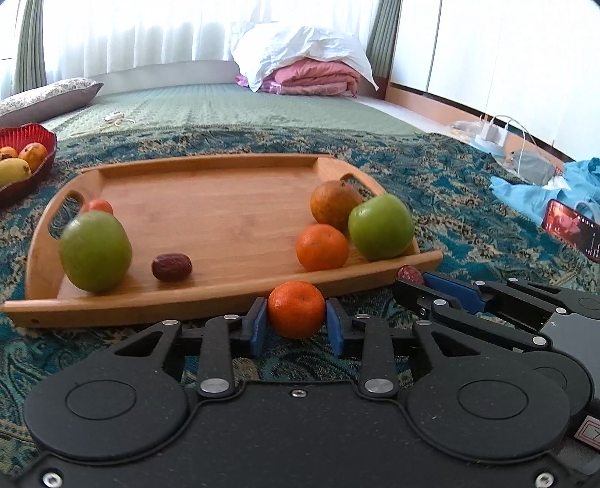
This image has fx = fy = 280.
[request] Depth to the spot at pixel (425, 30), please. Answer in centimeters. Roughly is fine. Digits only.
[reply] 111
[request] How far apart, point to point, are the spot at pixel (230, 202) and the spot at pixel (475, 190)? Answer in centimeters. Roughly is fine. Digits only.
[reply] 46
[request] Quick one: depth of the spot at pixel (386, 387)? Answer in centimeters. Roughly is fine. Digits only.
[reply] 6
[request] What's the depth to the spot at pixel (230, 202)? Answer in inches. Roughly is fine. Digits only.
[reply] 12
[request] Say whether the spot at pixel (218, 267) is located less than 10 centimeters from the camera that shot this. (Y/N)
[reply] N
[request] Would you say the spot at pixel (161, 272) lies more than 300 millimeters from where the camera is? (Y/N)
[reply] N
